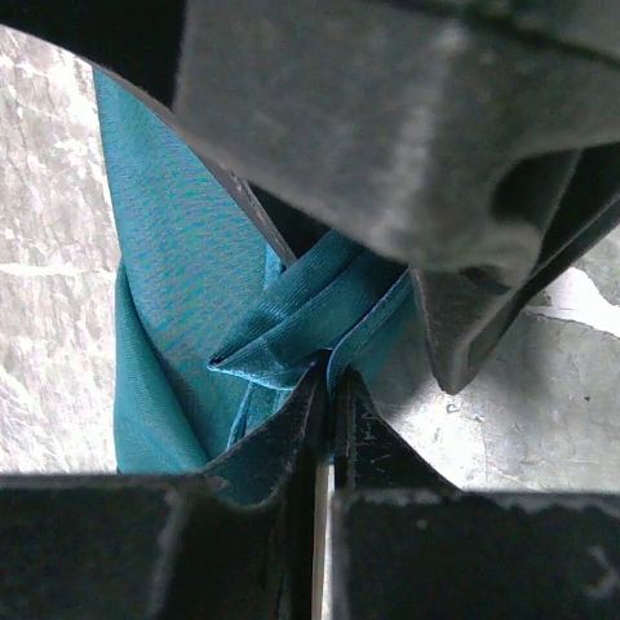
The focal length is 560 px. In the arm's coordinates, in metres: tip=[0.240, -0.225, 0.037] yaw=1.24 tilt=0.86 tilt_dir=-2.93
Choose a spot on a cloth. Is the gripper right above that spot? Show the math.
Cloth: at (185, 270)
Where the gripper would land: (377, 360)
Offset right in the picture ≈ -0.074 m
Offset up in the picture ≈ 0.023 m
Picture right, in the arm's axes = (cos(yaw), sin(yaw)) = (cos(1.24), sin(1.24)) = (0.325, 0.946)
Picture up, in the arm's axes = (-sin(yaw), cos(yaw)) = (-0.946, 0.325)
Move = offset right × picture right + offset up × picture up = -0.074 × (0.325, 0.946) + 0.023 × (-0.946, 0.325) = (-0.046, -0.063) m
Goal = tip + move = (0.240, -0.225) + (-0.046, -0.063) = (0.194, -0.288) m
Distance to move = √((-0.046)² + (-0.063)²) = 0.078 m
Lined up (within 0.02 m)? 0.078 ≥ 0.02, so no
